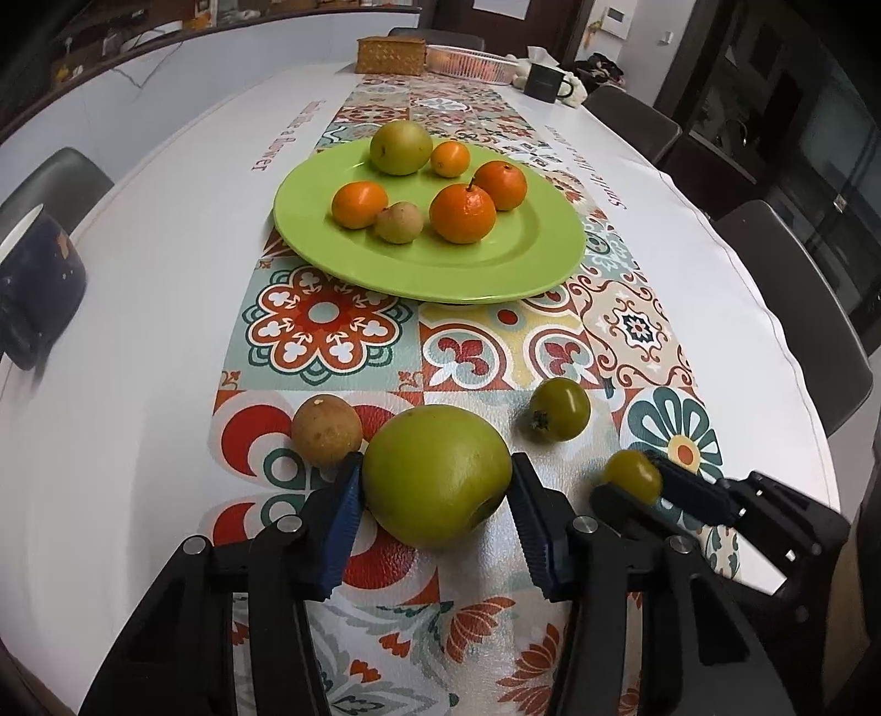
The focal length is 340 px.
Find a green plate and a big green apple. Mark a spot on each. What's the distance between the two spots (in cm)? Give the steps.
Green plate: at (496, 270), depth: about 17.9 cm
Big green apple: at (436, 475), depth: about 8.9 cm
Difference in the image plane: about 9.1 cm
Depth difference = 17.9 - 8.9 = 9.0 cm
Total distance = sqrt(difference in the image plane^2 + depth difference^2) = sqrt(9.1^2 + 9.0^2) = 12.8 cm
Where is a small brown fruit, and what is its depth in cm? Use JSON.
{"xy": [326, 431], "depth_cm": 11.2}
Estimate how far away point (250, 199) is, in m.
0.215
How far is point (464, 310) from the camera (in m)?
0.181
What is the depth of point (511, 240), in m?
0.213
